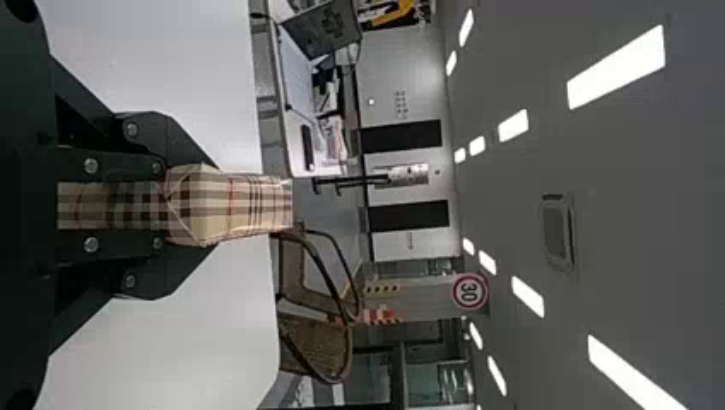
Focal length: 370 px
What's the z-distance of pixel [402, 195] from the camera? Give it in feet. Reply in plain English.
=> Close to 34.0 ft.
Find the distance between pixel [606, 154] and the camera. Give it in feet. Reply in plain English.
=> Roughly 9.9 ft.
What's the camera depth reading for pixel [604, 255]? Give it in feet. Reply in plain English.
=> Looks like 10.4 ft.
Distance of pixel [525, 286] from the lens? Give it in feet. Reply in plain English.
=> It's about 17.4 ft away.
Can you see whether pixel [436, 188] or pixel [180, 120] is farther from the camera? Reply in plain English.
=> Pixel [436, 188], I'd say.
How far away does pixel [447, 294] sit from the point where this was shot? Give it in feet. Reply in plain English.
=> I'd say 26.2 ft.
